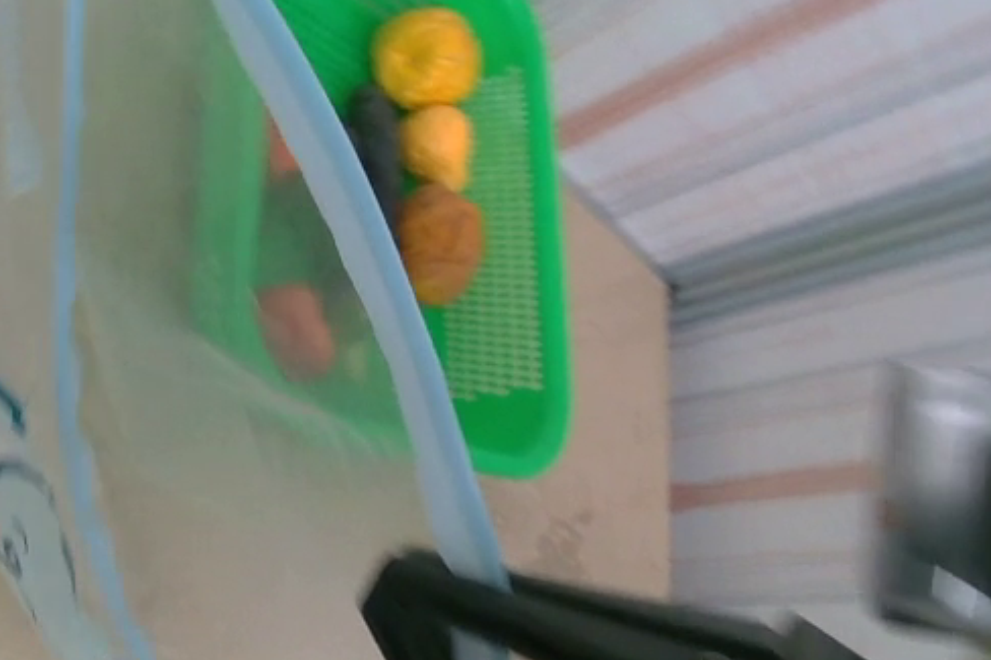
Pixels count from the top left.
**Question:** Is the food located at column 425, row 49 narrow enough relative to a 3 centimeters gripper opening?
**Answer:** no

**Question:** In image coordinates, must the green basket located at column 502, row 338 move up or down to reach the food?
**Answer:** up

